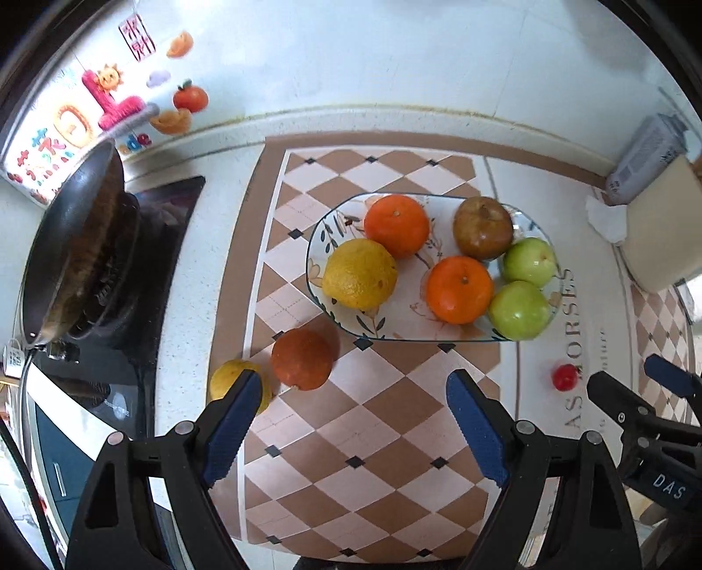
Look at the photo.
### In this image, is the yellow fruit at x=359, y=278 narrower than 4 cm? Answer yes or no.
No

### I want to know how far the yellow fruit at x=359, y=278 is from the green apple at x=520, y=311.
Looks like 14.0 cm.

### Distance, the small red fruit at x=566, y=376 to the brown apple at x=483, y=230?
About 18.2 cm.

